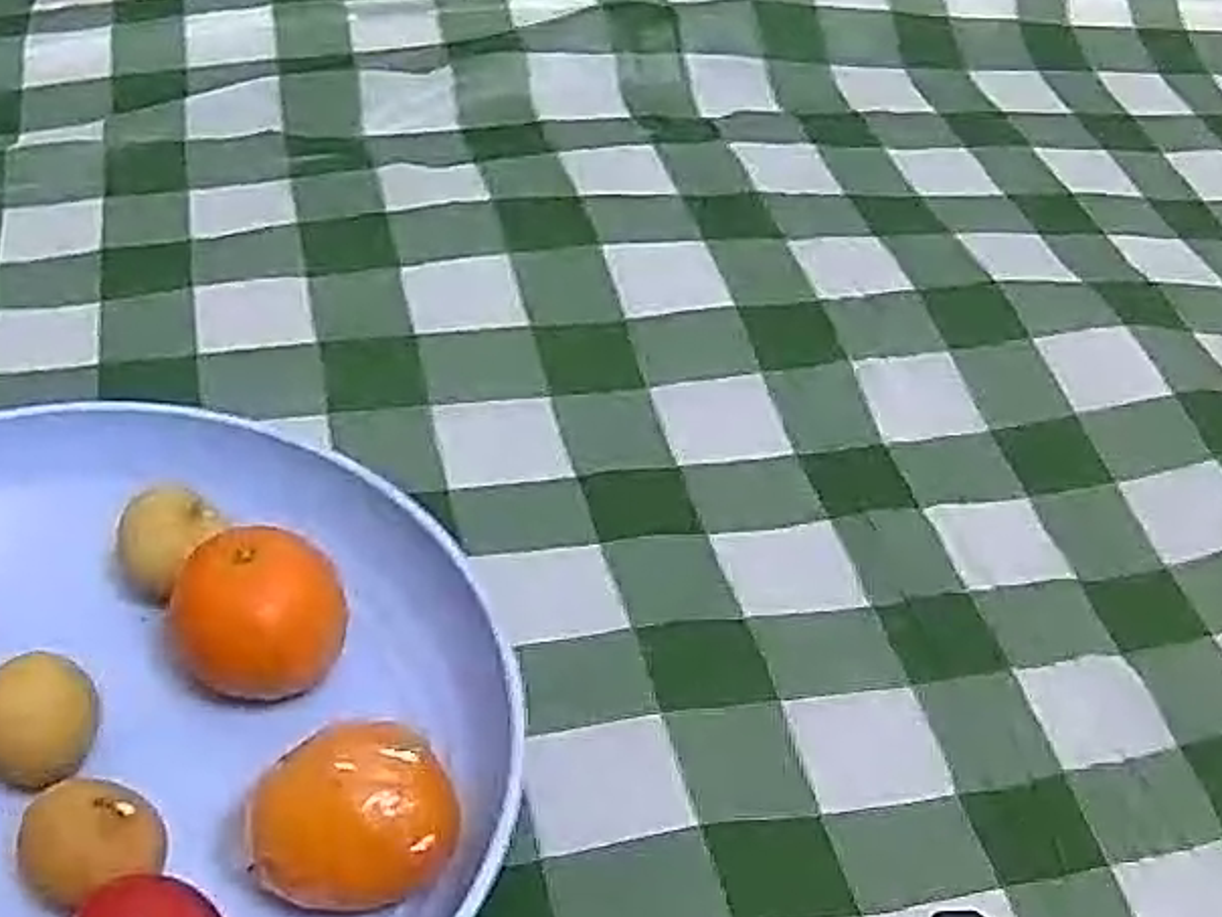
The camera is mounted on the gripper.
Q: Can I get the width of the orange at x=353, y=814? (in mm) Just the number.
A: 41
Q: What's the depth of the orange at x=353, y=814 in this frame? (in mm) Just the number.
A: 282
Q: How far is the orange at x=353, y=814 located from the light blue plate at x=27, y=494? (in mm) Just the number.
A: 140
